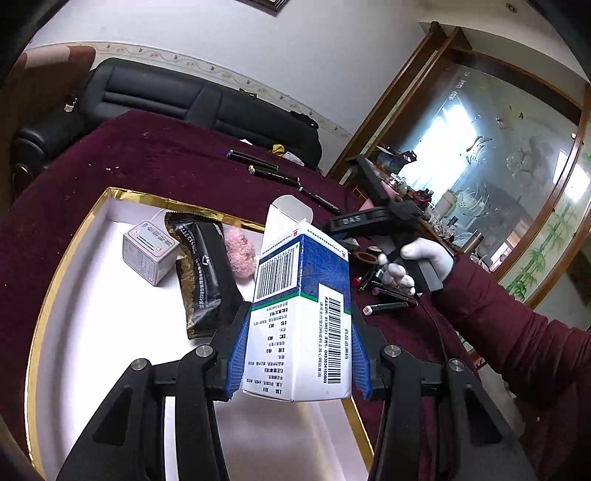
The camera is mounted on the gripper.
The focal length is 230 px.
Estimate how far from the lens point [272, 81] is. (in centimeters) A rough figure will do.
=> 134 cm
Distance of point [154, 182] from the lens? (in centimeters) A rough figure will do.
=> 28 cm
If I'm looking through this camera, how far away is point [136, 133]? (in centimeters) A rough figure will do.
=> 35 cm
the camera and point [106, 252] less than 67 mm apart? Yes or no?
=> No
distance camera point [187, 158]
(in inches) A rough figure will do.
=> 15 in
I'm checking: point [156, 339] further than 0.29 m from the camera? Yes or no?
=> No
